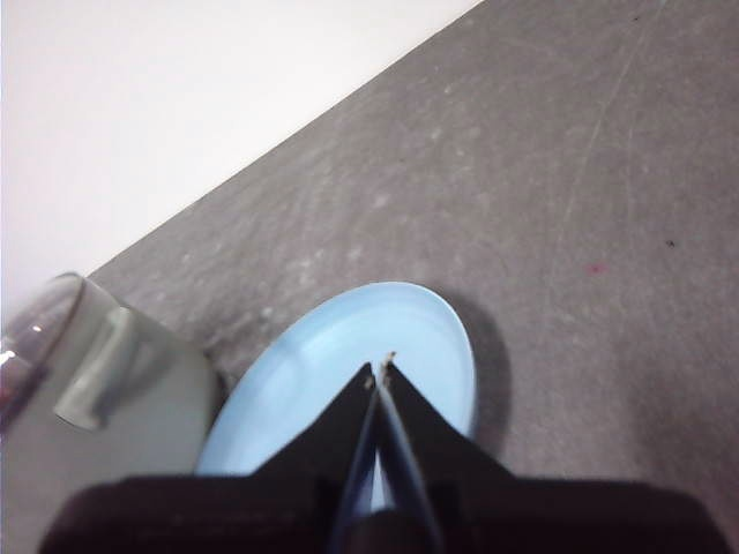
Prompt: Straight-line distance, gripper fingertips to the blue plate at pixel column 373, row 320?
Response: About 9 inches straight-line.

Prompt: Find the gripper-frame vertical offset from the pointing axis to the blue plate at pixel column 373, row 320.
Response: You'd move 3 inches down.

